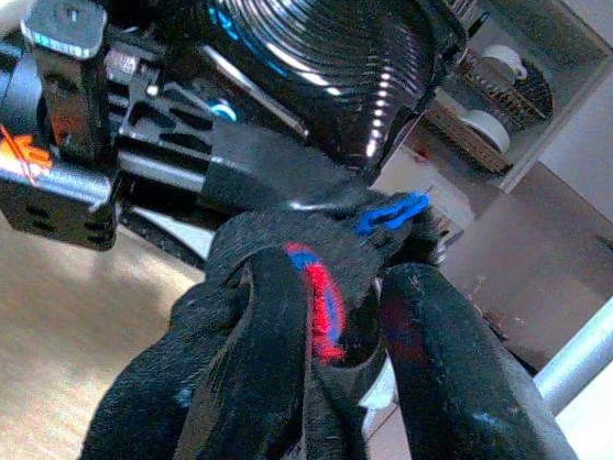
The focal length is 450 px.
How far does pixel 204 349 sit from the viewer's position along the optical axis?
97 mm

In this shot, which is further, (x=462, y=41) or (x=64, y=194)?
(x=462, y=41)

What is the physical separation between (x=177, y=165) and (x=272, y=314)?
0.074 metres

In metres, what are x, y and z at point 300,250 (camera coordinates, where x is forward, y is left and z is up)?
(0.118, 0.001, -0.005)

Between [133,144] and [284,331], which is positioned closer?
[284,331]

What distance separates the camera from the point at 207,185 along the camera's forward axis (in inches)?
5.28

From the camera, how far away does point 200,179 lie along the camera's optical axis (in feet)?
0.436

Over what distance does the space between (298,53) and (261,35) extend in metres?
0.059

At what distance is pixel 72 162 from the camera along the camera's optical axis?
4.53 inches

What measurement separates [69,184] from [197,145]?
0.035 meters

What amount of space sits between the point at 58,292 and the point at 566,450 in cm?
29.7

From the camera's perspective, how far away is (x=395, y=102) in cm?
68.9

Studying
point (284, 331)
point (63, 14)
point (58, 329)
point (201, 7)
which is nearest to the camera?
point (284, 331)

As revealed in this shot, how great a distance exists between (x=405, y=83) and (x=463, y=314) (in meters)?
0.671

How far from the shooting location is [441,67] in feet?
2.438

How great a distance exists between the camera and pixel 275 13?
647 mm

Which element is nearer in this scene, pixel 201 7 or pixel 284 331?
pixel 284 331

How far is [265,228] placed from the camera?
4.86 inches

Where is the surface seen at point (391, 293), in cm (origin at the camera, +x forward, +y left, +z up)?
(9.4, -1.8, -1.3)

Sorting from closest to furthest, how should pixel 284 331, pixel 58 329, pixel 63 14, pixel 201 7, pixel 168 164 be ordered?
pixel 284 331
pixel 63 14
pixel 168 164
pixel 58 329
pixel 201 7

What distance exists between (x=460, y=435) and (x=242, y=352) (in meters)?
0.031

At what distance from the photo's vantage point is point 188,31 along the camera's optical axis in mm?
636

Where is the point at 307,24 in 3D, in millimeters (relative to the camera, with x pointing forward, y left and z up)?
(657, -2, 301)
